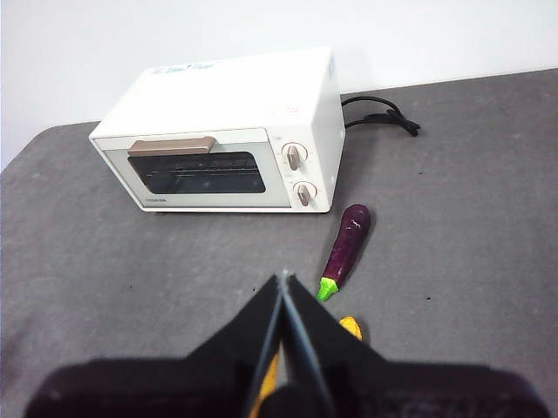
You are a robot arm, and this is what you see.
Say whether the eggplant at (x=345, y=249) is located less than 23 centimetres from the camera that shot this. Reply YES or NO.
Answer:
NO
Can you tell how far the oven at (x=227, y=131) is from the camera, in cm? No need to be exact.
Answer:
~55 centimetres
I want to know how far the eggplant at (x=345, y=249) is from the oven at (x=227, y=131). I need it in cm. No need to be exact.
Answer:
~24 centimetres
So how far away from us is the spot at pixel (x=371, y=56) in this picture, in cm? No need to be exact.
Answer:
~83 centimetres
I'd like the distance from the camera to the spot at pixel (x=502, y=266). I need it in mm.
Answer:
~530 millimetres
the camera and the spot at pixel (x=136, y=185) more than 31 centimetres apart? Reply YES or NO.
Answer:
YES
